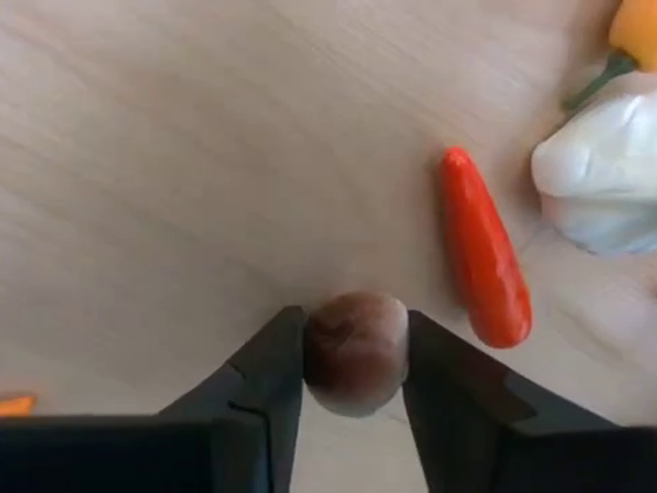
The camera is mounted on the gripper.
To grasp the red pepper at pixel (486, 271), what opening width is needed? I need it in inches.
0.5 inches or so.
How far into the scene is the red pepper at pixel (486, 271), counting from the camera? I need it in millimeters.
Roughly 102 millimeters.
